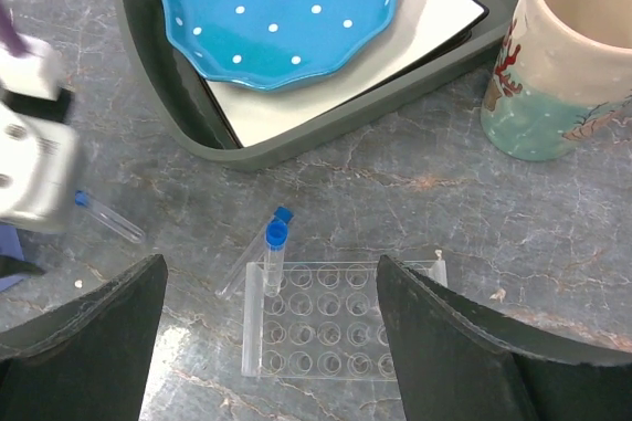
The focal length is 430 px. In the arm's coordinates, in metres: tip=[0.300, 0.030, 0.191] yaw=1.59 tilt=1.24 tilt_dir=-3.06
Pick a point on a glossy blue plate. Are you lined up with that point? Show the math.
Glossy blue plate: at (264, 14)
Spot straight below the gripper: (313, 324)
Error right in the image ≈ -0.026 m
Error up in the image ≈ 0.239 m
Image right, in the arm's axes = (cos(yaw), sin(yaw)) = (cos(1.59), sin(1.59)) = (-0.019, 1.000)
Image up, in the arm's axes = (-sin(yaw), cos(yaw)) = (-1.000, -0.019)
Move = error right · image right + error up · image up = -0.026 · (-0.019, 1.000) + 0.239 · (-1.000, -0.019) = (-0.239, -0.031) m
Target = tip + move = (0.300, 0.030) + (-0.239, -0.031) = (0.061, -0.001) m
Length of the move = √((-0.239)² + (-0.031)²) = 0.241 m
Lined up (within 0.02 m)? 0.241 ≥ 0.02, so no
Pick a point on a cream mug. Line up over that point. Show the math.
Cream mug: at (561, 80)
Spot straight below the gripper: (313, 324)
Error right in the image ≈ 0.147 m
Error up in the image ≈ 0.111 m
Image right, in the arm's axes = (cos(yaw), sin(yaw)) = (cos(1.59), sin(1.59)) = (-0.019, 1.000)
Image up, in the arm's axes = (-sin(yaw), cos(yaw)) = (-1.000, -0.019)
Move = error right · image right + error up · image up = 0.147 · (-0.019, 1.000) + 0.111 · (-1.000, -0.019) = (-0.114, 0.145) m
Target = tip + move = (0.300, 0.030) + (-0.114, 0.145) = (0.186, 0.175) m
Length of the move = √((-0.114)² + 0.145²) = 0.184 m
Lined up before moving (within 0.02 m)? 0.184 ≥ 0.02, so no
